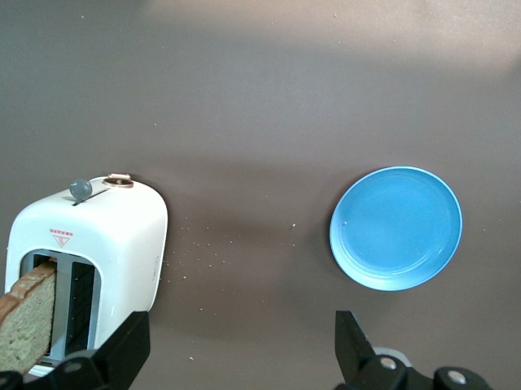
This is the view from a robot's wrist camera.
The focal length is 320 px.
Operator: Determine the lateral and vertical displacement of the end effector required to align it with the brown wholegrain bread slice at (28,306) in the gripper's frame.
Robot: left: 22.7cm, then down: 6.0cm
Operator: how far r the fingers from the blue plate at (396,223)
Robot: 39.3cm
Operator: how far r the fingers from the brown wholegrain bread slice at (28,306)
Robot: 27.6cm
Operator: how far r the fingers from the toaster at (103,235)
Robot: 23.1cm
